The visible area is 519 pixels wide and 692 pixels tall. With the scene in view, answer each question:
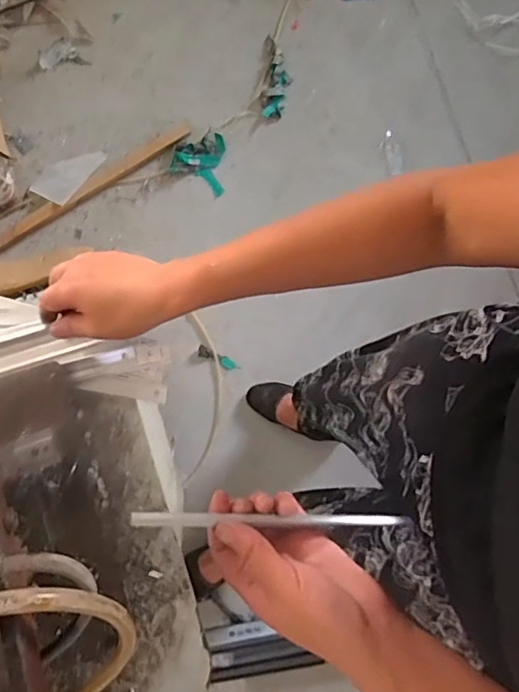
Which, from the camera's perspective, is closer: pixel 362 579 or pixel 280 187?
pixel 362 579

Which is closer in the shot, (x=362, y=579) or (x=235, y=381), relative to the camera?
(x=362, y=579)

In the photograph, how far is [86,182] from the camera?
1412 millimetres

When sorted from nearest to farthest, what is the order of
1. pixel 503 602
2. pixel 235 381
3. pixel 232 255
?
pixel 503 602 → pixel 232 255 → pixel 235 381

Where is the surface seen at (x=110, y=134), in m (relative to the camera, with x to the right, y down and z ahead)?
(-0.470, -0.670, 1.536)

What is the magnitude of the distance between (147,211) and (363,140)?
0.649 metres

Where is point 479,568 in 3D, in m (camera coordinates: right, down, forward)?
(0.144, 0.145, 0.432)

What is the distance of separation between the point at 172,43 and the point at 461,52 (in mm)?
846

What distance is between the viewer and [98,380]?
20.86 inches

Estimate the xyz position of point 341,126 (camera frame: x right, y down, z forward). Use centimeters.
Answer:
(22.3, -65.2, 153.5)

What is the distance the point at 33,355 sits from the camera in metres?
0.506

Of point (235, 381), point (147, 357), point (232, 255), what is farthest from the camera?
point (235, 381)

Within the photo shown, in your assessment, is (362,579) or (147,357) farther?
(147,357)

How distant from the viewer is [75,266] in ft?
1.435

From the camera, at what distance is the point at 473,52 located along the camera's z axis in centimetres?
156.8

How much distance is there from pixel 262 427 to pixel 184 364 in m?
0.253

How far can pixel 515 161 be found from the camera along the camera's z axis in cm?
34.3

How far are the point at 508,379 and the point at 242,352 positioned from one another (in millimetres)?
1010

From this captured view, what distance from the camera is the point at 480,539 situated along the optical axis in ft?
1.427

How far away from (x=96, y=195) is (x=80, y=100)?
0.326 meters

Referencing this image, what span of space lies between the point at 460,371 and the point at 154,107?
1375 mm

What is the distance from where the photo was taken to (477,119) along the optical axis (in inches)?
61.54

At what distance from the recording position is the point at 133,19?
1.468 m
